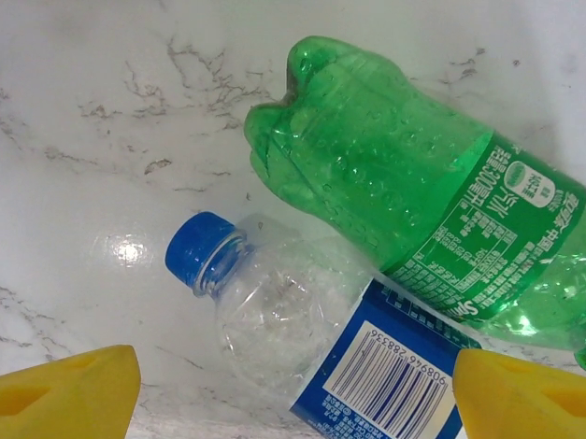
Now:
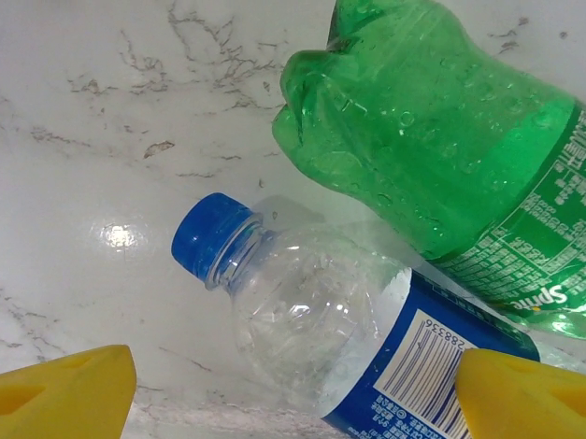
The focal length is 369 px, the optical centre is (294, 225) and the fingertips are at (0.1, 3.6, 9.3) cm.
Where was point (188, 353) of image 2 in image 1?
[182, 352]
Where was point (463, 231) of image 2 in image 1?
[393, 253]
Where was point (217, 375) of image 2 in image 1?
[207, 373]
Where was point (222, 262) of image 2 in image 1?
[207, 273]
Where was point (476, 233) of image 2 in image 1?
[402, 255]
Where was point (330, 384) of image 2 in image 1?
[290, 383]
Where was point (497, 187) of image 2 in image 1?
[414, 219]
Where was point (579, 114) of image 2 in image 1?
[489, 155]
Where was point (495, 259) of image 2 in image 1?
[420, 277]
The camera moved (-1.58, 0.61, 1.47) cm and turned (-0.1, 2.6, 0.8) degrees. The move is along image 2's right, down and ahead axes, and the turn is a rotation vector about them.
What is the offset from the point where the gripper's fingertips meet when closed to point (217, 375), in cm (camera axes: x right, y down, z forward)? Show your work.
Same point in image 1: (207, 373)
Lens distortion: small
With the camera's turn undone = (207, 373) rotated by (0.1, -2.6, -0.8) degrees = (191, 375)
Disparity in x = 191 - 217 = -26 px
Pixels from centre = 191 - 294 = -103 px
Depth = (focal length * move right - pixels from centre * move ahead) / disparity = (369 * (-1.58) - (-103) * 1.47) / (-26) = (-583.02 - (-151.41)) / (-26) = -431.61 / (-26) = 16.6 cm
Right of the camera = (x - centre x) * depth / focal length = (217 - 294) * 16.6 / 369 = -3.5 cm
Down from the camera = (y - centre y) * depth / focal length = (375 - 225) * 16.6 / 369 = 6.7 cm
From the fingertips = (right, down, depth) - fingertips = (-3.5, 6.7, 16.6) - (0.1, 3.6, 9.3) = (-3.6, 3.1, 7.3) cm
Would the fingertips close on that exact spot? no
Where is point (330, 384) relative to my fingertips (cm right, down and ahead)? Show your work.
Same point in image 1: (290, 383)
Lens distortion: small
With the camera's turn undone = (290, 383) rotated by (0.1, -2.6, -0.8) degrees = (275, 383)
Disparity in x = 275 - 330 = -55 px
Pixels from centre = 275 - 294 = -19 px
Depth = (focal length * move right - pixels from centre * move ahead) / disparity = (369 * (-1.58) - (-19) * 1.47) / (-55) = (-583.02 - (-27.93)) / (-55) = -555.09 / (-55) = 10.1 cm
Right of the camera = (x - centre x) * depth / focal length = (330 - 294) * 10.1 / 369 = 1.0 cm
Down from the camera = (y - centre y) * depth / focal length = (384 - 225) * 10.1 / 369 = 4.4 cm
From the fingertips = (right, down, depth) - fingertips = (1.0, 4.4, 10.1) - (0.1, 3.6, 9.3) = (0.9, 0.8, 0.8) cm
Would the fingertips close on that exact spot? maybe
